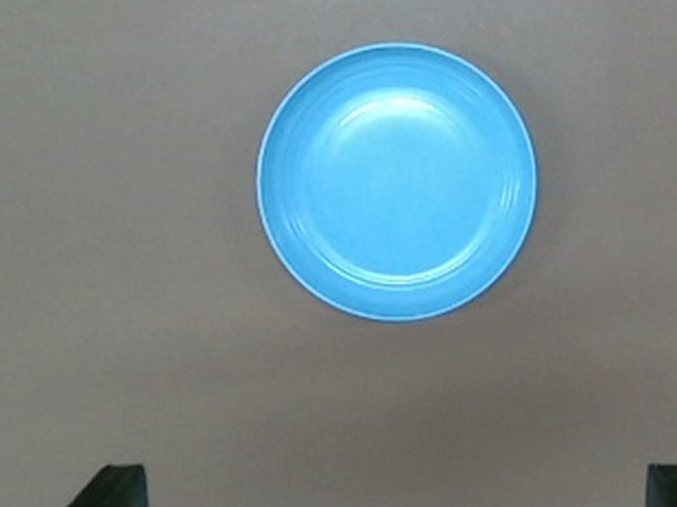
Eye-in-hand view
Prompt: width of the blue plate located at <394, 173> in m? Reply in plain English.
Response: About 0.198 m.

